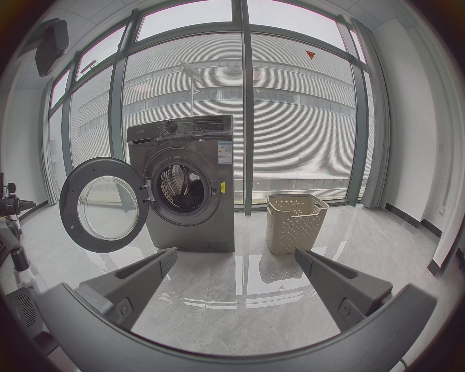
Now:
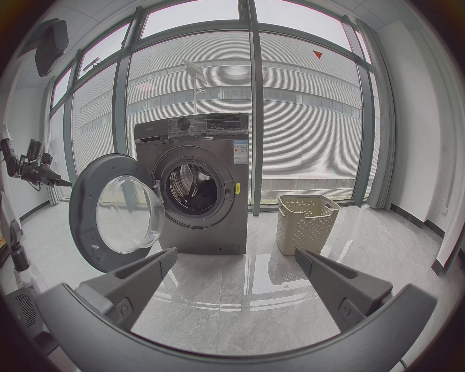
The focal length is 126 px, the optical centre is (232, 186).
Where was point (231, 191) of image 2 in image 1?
[217, 190]
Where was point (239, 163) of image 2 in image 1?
[224, 163]
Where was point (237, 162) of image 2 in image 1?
[222, 162]
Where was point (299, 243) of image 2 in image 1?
[287, 242]
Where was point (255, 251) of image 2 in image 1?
[244, 249]
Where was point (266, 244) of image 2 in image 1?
[255, 242]
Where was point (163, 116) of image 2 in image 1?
[157, 117]
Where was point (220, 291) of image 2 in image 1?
[207, 287]
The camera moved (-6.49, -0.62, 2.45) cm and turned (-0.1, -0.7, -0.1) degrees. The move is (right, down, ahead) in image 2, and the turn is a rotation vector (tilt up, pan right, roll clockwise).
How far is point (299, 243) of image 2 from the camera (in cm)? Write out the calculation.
In image 1: (287, 242)
Lens distortion: too large to triangulate
Depth ≈ 69.6 cm
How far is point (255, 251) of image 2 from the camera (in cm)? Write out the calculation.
In image 1: (244, 249)
Lens distortion: too large to triangulate
Depth ≈ 80.3 cm
